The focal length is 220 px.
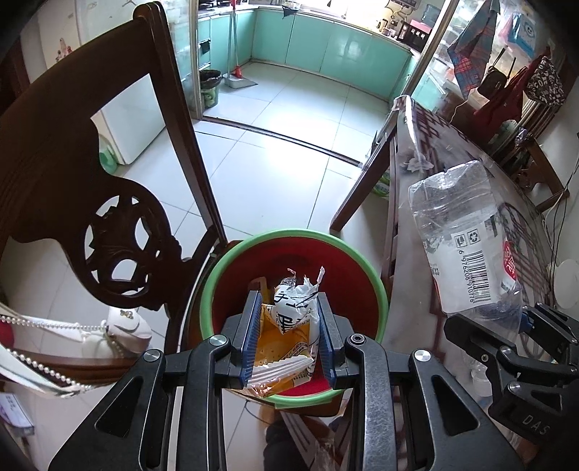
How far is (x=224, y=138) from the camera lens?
1310mm

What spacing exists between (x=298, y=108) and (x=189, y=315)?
1.71 metres

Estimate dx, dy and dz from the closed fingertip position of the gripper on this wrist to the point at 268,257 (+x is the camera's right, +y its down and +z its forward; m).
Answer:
(-0.027, -0.003, 0.226)

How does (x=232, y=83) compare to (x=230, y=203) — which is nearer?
(x=230, y=203)

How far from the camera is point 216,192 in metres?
1.12

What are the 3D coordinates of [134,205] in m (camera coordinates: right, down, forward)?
(-0.195, -0.042, 0.237)

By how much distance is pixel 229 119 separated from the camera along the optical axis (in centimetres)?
141.1

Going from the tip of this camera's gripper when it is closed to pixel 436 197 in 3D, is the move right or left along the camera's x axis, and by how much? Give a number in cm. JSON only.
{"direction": "right", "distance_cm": 8.3}

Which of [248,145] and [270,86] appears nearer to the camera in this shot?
[248,145]

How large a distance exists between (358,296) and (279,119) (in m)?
1.51

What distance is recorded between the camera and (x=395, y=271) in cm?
26.2

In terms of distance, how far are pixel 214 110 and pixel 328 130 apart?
892 millimetres

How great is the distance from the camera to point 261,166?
1.24 meters

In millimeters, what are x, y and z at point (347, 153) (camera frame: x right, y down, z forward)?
(426, -583, 1413)

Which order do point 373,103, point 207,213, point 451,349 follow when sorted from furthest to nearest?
point 373,103, point 207,213, point 451,349

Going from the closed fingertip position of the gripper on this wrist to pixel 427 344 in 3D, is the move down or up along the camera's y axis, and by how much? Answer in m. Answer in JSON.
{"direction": "down", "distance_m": 0.085}

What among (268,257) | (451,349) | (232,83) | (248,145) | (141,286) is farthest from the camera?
(232,83)

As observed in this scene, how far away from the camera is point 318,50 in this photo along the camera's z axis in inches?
68.09

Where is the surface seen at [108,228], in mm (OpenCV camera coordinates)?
(-207, -11, 198)

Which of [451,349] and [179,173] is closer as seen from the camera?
[451,349]

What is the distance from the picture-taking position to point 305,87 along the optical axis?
1.81 m

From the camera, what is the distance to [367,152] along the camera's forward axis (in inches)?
57.61

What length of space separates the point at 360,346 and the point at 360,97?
2505 mm

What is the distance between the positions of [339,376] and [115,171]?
1.59m

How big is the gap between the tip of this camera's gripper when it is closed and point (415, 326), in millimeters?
175

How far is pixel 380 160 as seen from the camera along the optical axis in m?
0.67

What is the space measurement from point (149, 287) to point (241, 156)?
3.664 ft
